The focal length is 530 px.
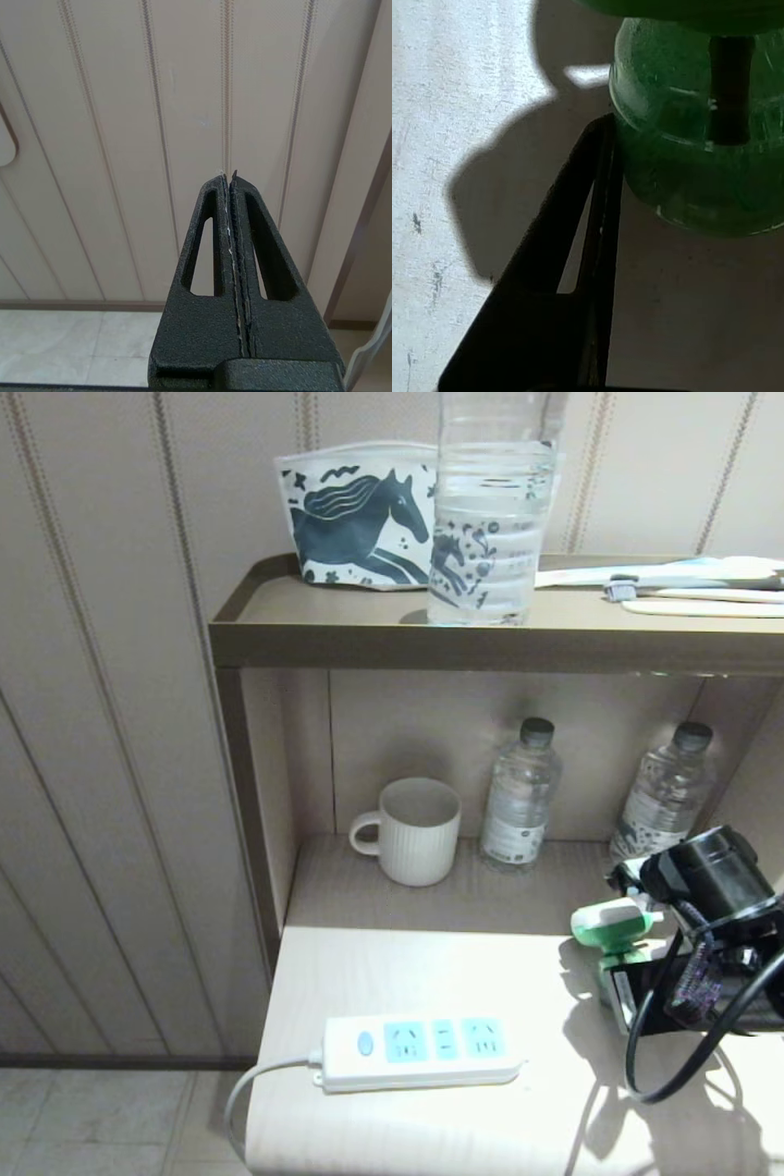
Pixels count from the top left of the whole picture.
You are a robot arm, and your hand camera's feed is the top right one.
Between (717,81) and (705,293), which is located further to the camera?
(705,293)

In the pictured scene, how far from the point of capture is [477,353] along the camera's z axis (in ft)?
0.26

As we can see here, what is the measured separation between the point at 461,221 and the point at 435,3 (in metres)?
0.06

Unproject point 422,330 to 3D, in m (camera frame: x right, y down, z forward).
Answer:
(-0.045, 0.037, 0.159)

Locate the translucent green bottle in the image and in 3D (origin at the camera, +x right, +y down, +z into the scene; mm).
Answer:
(730, 133), at (27, -12, 98)

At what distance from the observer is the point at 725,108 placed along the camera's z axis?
0.10 metres

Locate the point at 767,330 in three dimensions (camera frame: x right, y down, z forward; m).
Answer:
(0.051, 0.038, 0.148)

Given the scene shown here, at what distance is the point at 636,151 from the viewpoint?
0.373 feet

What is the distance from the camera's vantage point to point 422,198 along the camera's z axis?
14.8 cm

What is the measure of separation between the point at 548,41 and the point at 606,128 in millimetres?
29

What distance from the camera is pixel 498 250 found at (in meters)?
0.15

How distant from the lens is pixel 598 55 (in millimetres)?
132

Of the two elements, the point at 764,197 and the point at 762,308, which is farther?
the point at 762,308

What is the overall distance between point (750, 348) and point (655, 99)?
0.282ft

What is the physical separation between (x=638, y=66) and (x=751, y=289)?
7.6 centimetres

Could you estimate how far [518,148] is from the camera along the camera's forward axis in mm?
142

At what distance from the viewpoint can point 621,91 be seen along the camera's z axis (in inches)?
4.28

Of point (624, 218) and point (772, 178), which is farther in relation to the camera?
point (624, 218)
